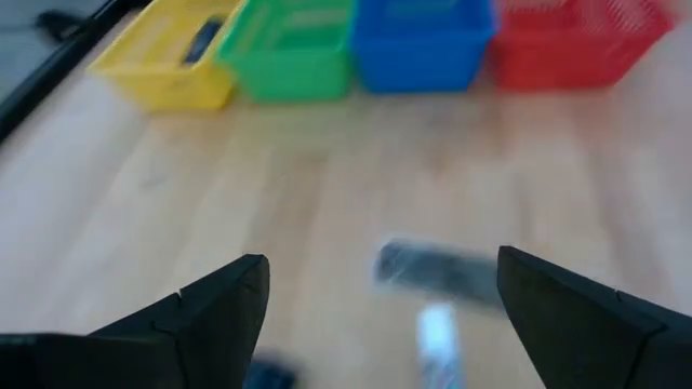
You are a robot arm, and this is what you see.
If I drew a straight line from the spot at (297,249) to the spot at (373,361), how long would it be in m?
roughly 0.09 meters
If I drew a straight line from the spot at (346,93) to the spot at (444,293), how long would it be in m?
roughly 0.20 meters
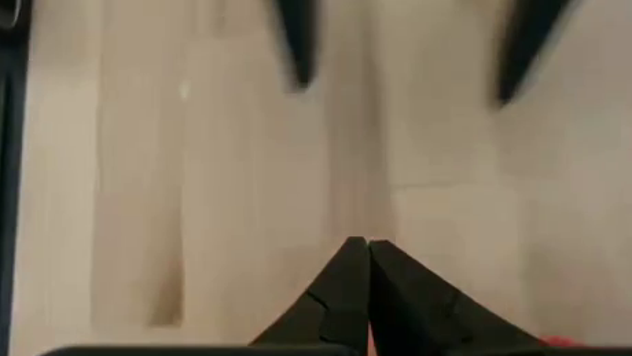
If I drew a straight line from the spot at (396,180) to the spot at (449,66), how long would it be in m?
roughly 0.05 meters
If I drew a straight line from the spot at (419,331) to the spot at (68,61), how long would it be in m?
roughly 0.24 meters
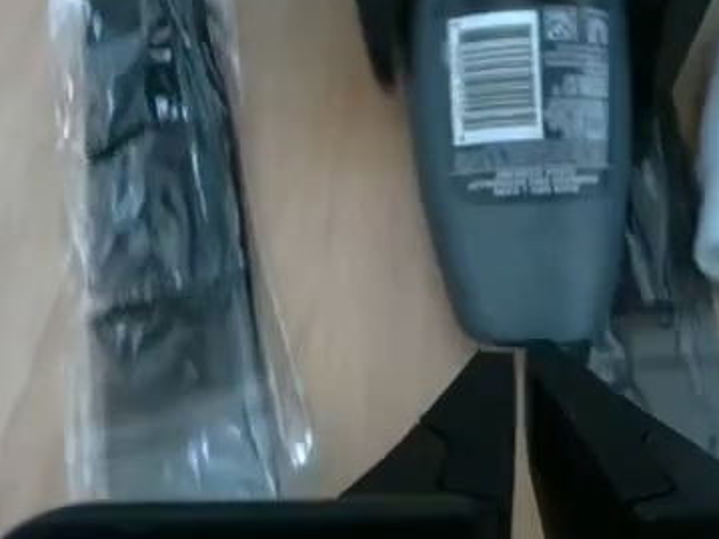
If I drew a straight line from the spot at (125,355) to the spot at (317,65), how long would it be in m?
roughly 0.07 meters
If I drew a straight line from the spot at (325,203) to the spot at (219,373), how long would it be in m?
roughly 0.04 meters
